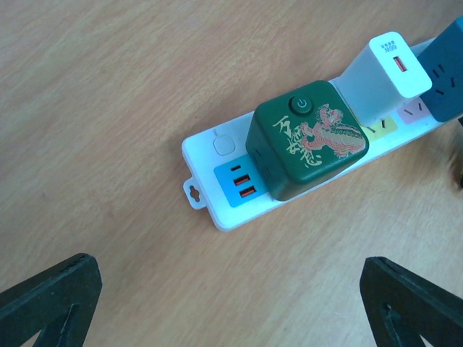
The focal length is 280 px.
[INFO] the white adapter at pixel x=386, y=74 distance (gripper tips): 18 centimetres
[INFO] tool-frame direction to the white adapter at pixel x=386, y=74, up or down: up
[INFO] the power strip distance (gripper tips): 23 centimetres
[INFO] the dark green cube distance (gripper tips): 10 centimetres
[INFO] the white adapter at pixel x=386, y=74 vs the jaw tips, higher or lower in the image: higher
